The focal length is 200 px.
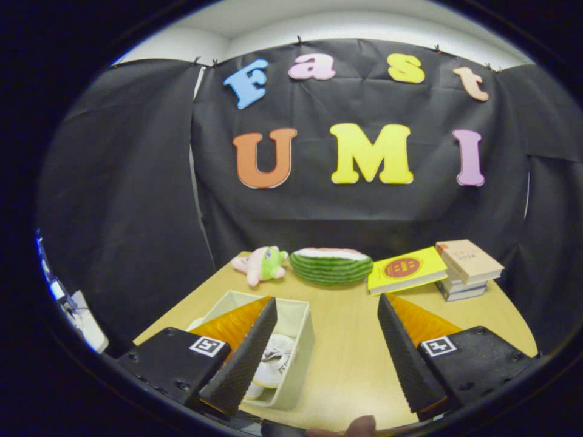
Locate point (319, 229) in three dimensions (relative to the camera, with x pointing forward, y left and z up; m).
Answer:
(0.945, -0.131, -0.061)

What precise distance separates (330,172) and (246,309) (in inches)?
33.01

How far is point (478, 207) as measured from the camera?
0.652 meters

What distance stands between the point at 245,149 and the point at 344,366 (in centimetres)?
109.7

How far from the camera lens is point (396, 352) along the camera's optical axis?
75 millimetres

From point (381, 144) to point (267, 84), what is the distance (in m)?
0.740

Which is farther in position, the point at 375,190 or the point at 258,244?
the point at 258,244

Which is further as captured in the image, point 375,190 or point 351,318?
point 375,190

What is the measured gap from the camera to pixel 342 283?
24.58 inches

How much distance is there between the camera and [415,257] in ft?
2.023

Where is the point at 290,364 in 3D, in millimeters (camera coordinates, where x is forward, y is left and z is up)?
(231, 15, -259)

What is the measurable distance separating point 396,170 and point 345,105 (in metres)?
0.438

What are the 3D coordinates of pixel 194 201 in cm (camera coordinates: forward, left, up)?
(102.6, 55.2, 11.0)

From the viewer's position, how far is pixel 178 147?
2.926ft

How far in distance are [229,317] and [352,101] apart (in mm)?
1021

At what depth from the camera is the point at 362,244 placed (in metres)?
0.892

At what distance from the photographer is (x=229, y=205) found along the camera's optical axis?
3.453 feet

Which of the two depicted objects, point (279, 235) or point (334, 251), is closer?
point (334, 251)

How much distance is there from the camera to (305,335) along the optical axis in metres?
0.325

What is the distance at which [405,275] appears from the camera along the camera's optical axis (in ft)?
1.806

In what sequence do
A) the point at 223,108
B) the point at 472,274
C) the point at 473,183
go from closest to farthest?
the point at 472,274
the point at 473,183
the point at 223,108

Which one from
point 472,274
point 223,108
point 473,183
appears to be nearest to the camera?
point 472,274

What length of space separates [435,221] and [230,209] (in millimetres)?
1043
